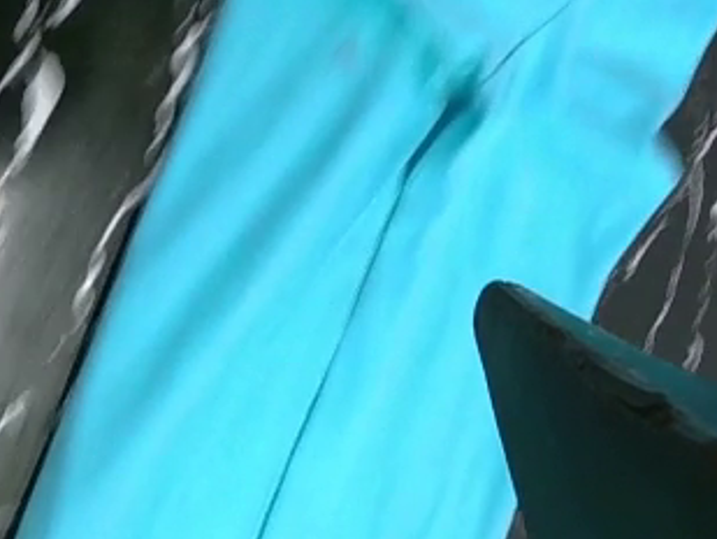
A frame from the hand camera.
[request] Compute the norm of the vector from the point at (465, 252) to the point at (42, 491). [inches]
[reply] 7.0in
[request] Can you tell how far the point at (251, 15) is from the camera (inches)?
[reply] 11.4in
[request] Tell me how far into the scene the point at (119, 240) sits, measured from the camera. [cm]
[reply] 28.9cm
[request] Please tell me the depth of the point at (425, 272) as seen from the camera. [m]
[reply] 0.350m
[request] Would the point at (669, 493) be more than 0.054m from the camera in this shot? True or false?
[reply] true
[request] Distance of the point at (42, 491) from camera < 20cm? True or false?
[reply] false
